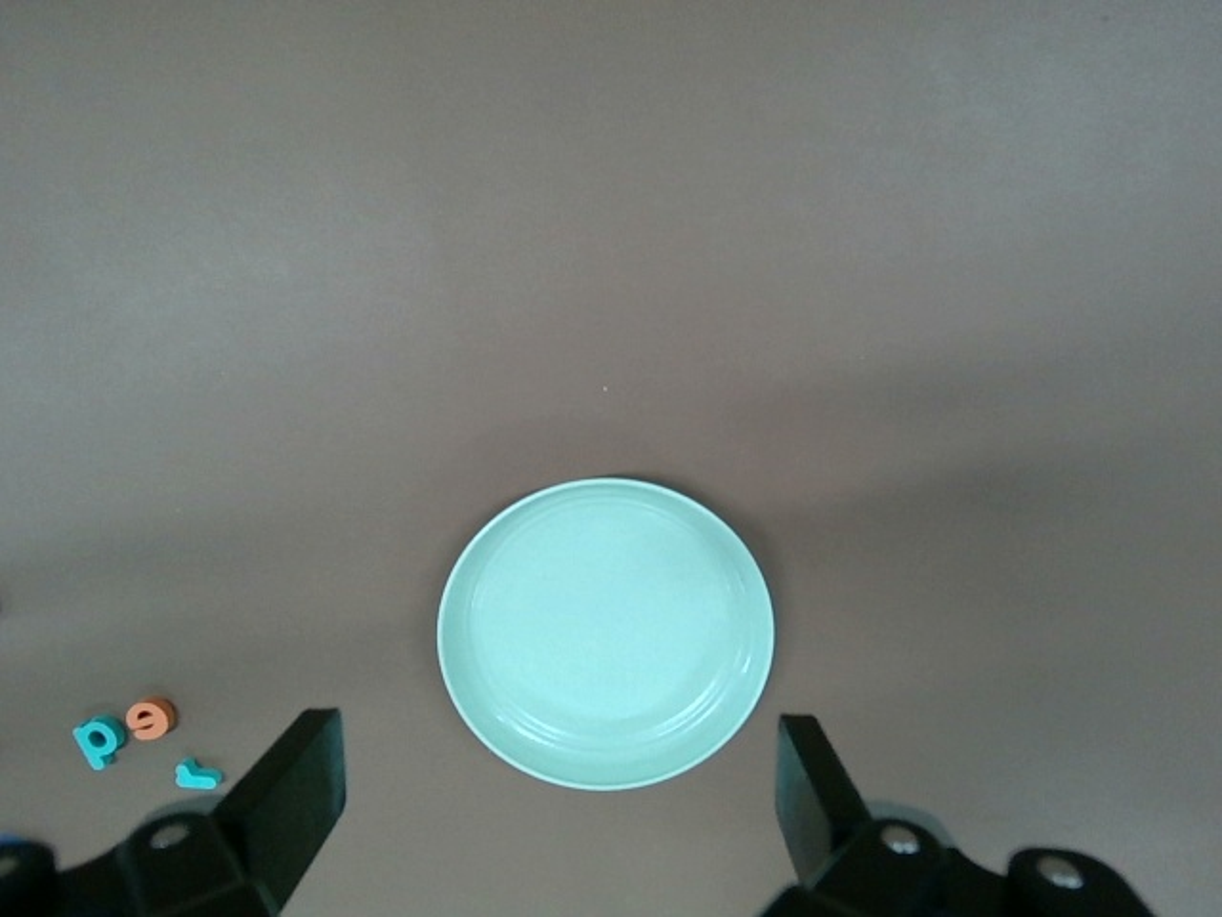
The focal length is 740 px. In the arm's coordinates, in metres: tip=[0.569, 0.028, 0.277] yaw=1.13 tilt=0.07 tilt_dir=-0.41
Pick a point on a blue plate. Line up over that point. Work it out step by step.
Blue plate: pixel (604, 621)
Spot straight below the gripper: (591, 483)
Offset right in the image ≈ 0.007 m
Offset up in the image ≈ -0.090 m
Image right, in the arm's axes = (cos(yaw), sin(yaw)) = (cos(1.13), sin(1.13)) = (0.427, 0.904)
Image up, in the arm's axes = (-sin(yaw), cos(yaw)) = (-0.904, 0.427)
Move = offset right × image right + offset up × image up = 0.007 × (0.427, 0.904) + (-0.090) × (-0.904, 0.427) = (0.084, -0.032) m
New position = tip + move = (0.569, 0.028) + (0.084, -0.032) = (0.653, -0.004) m
Length of the move = √(0.084² + (-0.032)²) = 0.090 m
Lined up before moving (within 0.02 m)? 0.090 ≥ 0.02, so no
